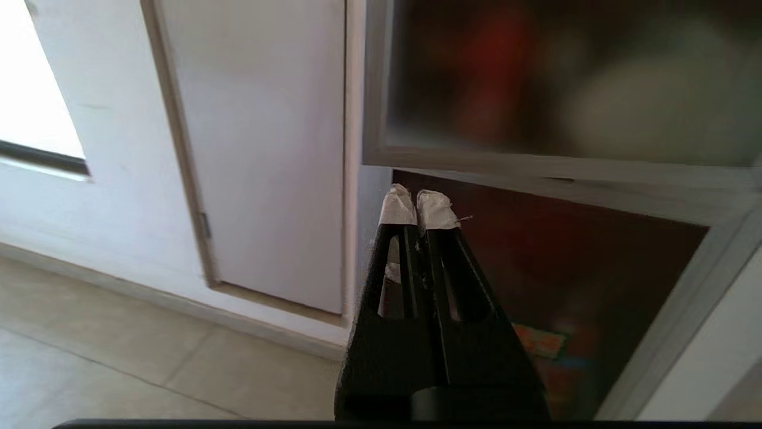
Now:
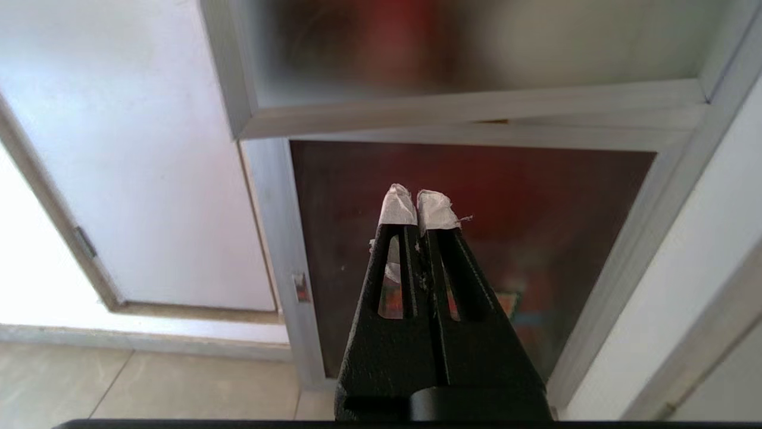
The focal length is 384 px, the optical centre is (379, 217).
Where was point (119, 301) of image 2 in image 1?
[217, 280]
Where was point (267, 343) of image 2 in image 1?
[327, 342]
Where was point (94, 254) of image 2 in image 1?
[209, 236]
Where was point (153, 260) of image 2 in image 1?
[253, 250]
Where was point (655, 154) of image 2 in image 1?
[708, 228]
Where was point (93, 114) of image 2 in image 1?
[241, 127]
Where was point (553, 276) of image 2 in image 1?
[602, 326]
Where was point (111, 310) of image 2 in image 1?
[208, 285]
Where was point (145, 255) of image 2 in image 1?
[247, 244]
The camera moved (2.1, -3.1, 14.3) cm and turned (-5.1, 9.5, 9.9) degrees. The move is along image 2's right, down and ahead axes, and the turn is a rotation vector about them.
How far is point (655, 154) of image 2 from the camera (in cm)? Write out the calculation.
In image 1: (708, 228)
Lens distortion: too large to triangulate
Estimated depth ≈ 54.8 cm
